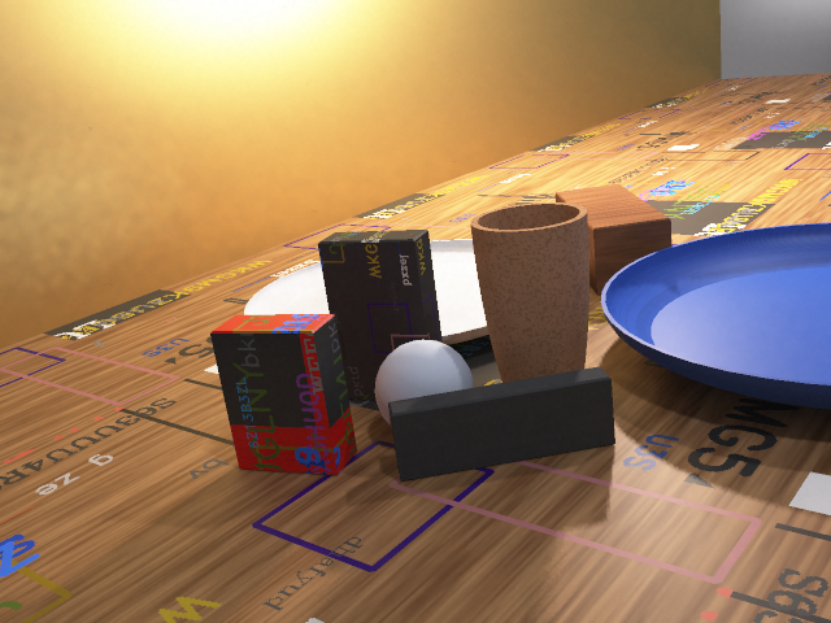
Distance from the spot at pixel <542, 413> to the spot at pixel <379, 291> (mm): 94
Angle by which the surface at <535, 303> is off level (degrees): 87
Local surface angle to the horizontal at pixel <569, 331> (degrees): 83
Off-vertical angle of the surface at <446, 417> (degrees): 0
